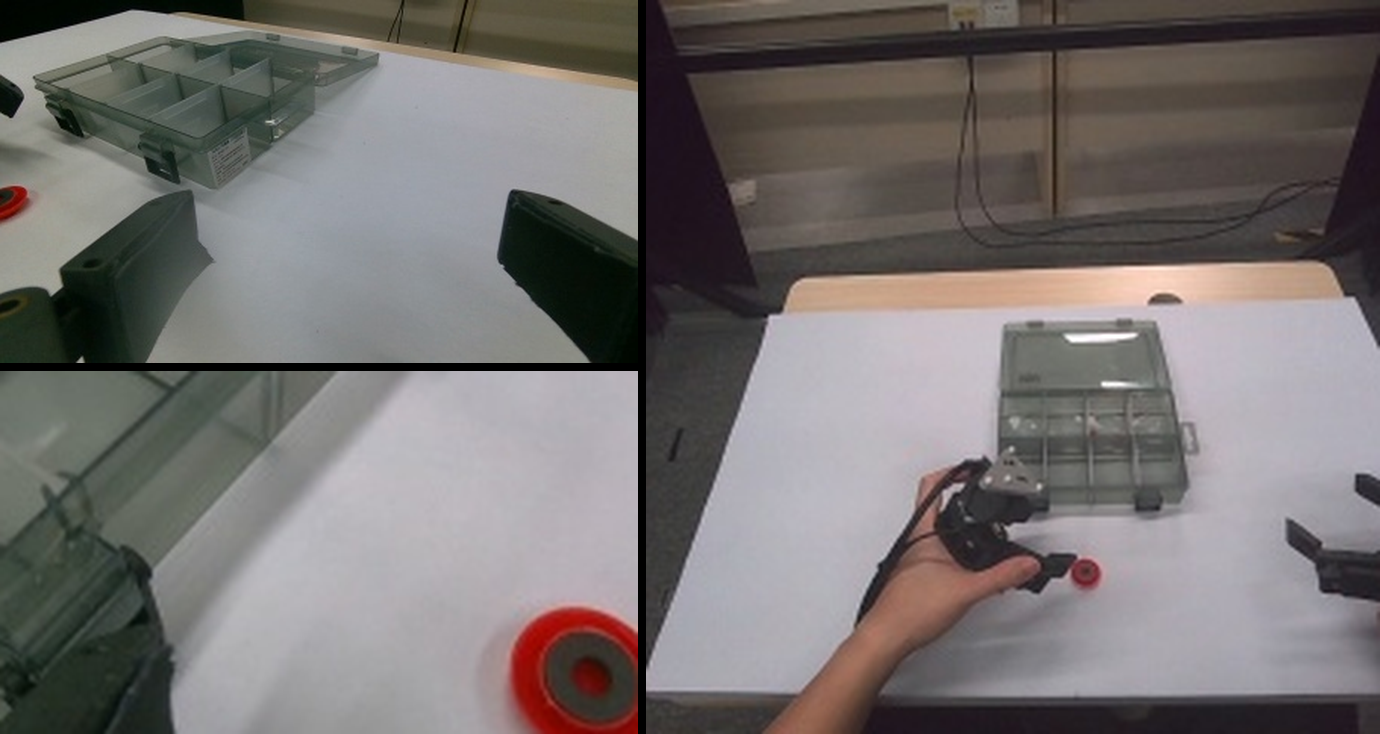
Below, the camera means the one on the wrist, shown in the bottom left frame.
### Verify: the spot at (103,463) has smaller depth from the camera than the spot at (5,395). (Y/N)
Y

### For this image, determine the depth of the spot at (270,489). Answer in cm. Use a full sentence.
The spot at (270,489) sits 16.0 cm from the camera.

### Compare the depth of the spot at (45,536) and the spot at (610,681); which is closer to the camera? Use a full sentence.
Between the spot at (45,536) and the spot at (610,681), the one that comes first in depth is the spot at (45,536).

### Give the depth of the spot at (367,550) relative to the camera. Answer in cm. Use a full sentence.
In this image, the depth of the spot at (367,550) is roughly 15.5 cm.

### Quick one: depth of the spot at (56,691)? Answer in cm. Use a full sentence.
The z-distance from the camera to the spot at (56,691) is 7.9 cm.

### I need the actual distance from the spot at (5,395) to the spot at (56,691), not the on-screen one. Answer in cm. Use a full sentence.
The Euclidean distance from the spot at (5,395) to the spot at (56,691) measures 10.5 cm.

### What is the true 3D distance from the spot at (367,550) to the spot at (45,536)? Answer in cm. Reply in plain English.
Straight-line distance, the spot at (367,550) to the spot at (45,536): 6.7 cm.

